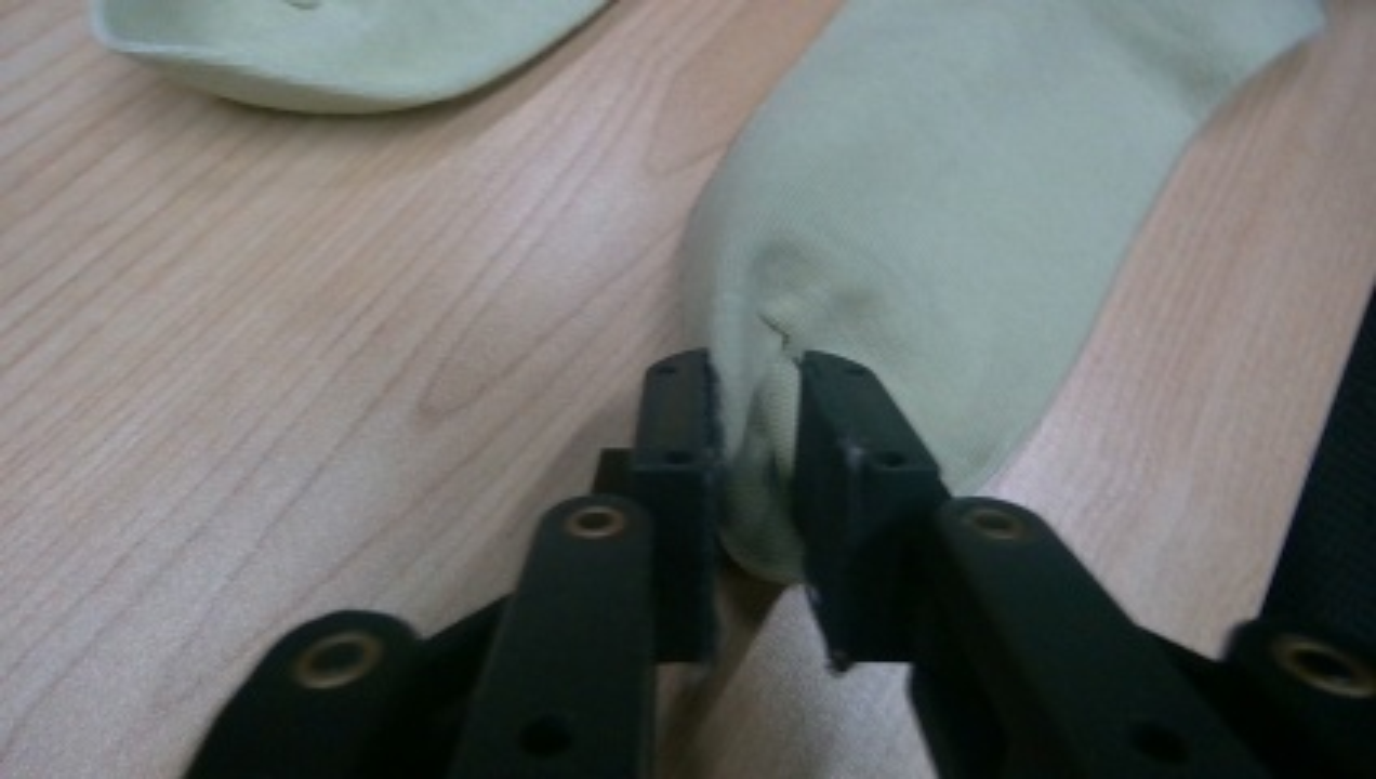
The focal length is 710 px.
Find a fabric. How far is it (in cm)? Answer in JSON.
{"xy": [923, 202], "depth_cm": 12.7}
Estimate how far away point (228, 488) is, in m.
0.102
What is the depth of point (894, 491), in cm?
7.2
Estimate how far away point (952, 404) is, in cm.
10.4
